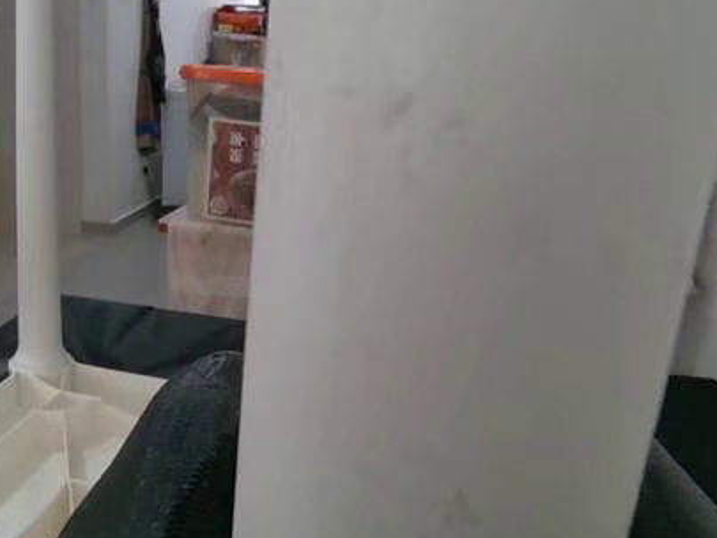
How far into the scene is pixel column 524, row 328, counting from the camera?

approx. 0.063 metres

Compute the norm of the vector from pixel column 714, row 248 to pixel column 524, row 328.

approx. 0.992 metres

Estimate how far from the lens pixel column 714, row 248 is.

approx. 0.954 metres

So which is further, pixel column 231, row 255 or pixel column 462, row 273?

pixel column 231, row 255

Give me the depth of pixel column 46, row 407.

approx. 0.569 metres

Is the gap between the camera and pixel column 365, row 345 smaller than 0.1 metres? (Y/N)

Y

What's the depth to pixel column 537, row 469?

approx. 0.064 metres

